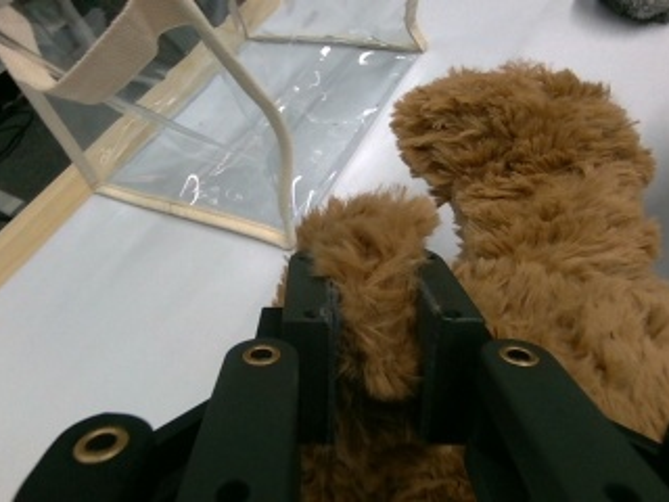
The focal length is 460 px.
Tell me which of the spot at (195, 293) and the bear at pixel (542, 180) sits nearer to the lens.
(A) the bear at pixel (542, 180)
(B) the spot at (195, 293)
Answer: A
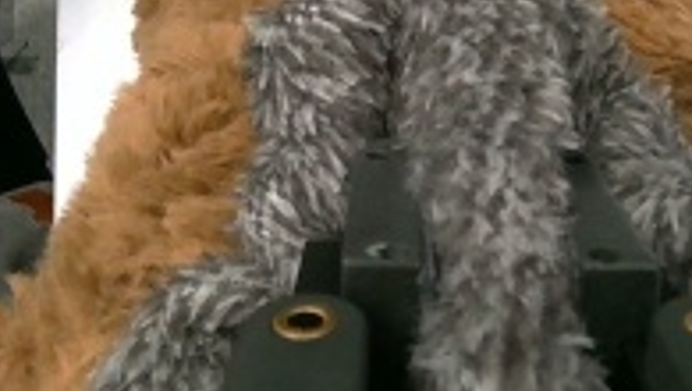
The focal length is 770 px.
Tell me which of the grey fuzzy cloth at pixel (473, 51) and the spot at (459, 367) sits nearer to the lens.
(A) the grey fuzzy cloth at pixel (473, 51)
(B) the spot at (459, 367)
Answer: B
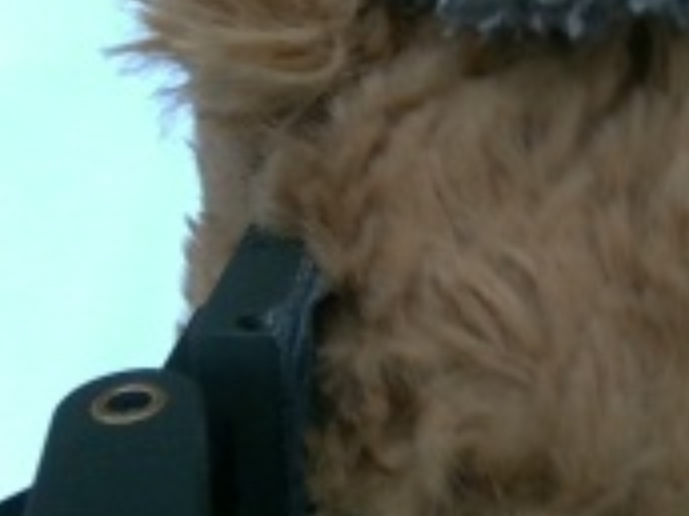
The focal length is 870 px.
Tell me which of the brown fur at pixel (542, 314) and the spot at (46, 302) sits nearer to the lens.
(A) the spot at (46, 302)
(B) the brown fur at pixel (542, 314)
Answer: B
